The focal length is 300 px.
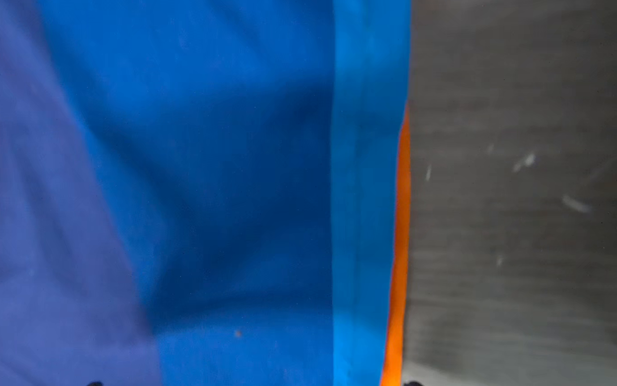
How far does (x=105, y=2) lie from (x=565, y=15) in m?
0.13

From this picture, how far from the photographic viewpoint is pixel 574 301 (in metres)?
0.10

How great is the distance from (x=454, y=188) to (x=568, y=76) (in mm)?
37

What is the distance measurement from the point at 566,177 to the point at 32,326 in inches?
7.54

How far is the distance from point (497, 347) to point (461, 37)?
0.09 m

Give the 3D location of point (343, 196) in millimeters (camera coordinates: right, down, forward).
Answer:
(11, 2, 104)

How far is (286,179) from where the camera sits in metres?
0.10

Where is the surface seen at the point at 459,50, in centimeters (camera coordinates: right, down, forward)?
(4.1, -3.7, 9.7)

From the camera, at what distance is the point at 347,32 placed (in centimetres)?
9.7

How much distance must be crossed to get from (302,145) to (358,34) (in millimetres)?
34

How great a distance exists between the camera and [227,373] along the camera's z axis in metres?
0.11

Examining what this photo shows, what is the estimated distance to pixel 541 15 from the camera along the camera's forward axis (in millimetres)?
95

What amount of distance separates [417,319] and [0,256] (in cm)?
15.6

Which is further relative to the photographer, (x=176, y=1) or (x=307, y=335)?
(x=307, y=335)

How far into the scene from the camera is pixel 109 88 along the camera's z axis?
9.0cm

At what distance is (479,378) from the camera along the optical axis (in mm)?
105

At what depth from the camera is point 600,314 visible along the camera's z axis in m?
0.10

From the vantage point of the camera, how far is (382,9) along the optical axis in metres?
0.10

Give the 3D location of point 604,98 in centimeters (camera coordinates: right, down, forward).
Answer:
(7.6, -2.2, 9.6)
